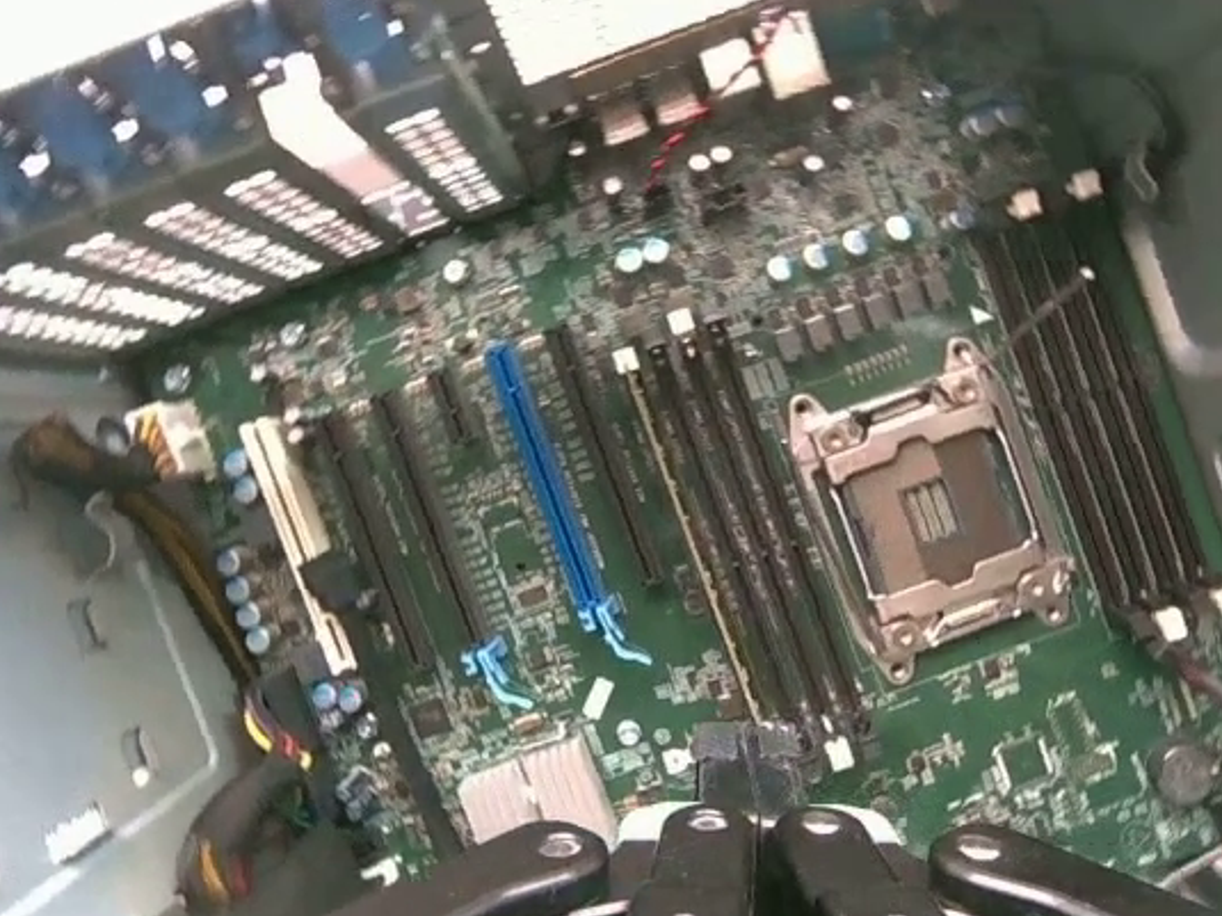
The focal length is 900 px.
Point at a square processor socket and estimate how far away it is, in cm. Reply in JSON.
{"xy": [928, 501], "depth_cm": 30.0}
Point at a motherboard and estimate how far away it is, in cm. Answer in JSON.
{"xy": [782, 432], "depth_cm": 30.1}
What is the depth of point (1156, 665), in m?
0.30
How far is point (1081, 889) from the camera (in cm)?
9.2
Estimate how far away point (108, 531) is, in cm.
25.4
